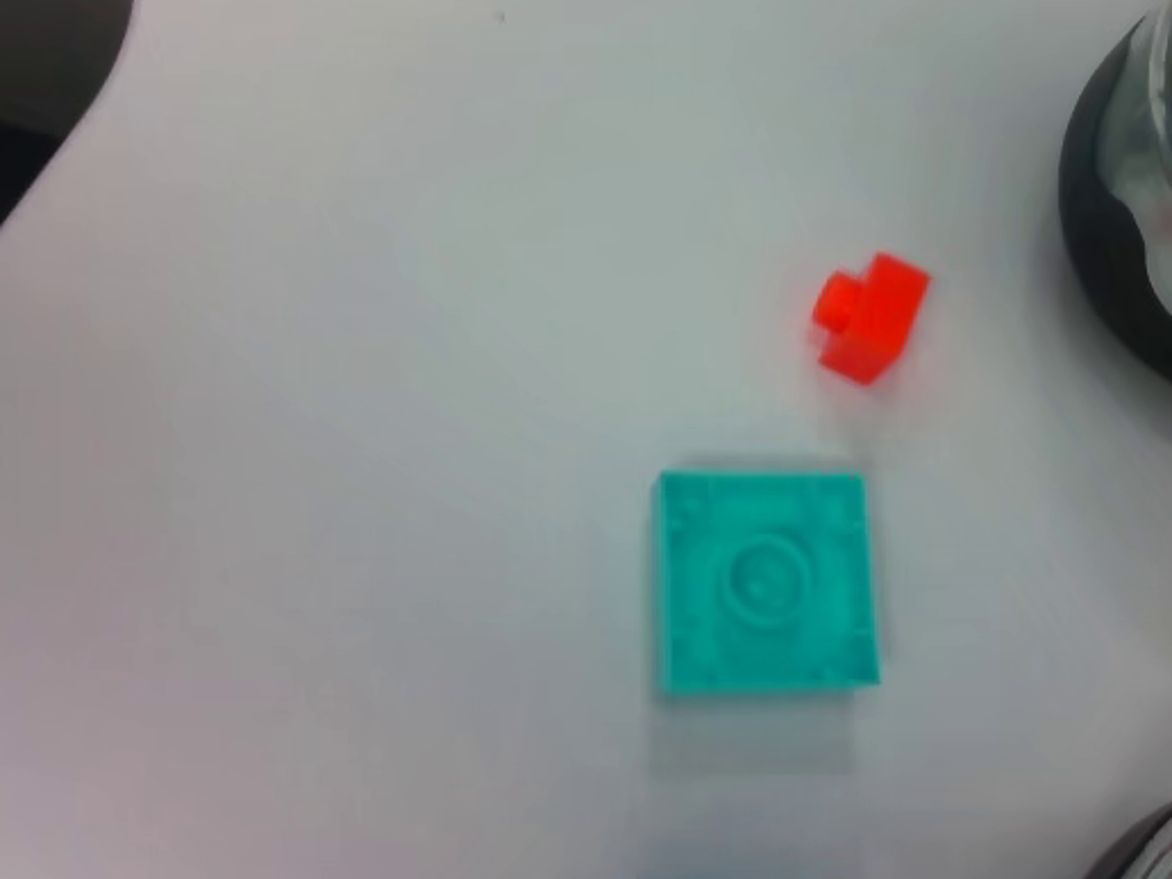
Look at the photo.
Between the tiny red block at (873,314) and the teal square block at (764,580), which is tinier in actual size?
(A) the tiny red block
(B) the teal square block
(A) the tiny red block
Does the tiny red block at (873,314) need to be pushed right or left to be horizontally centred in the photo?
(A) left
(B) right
(A) left
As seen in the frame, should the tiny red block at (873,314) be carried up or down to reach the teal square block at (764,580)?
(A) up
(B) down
(B) down
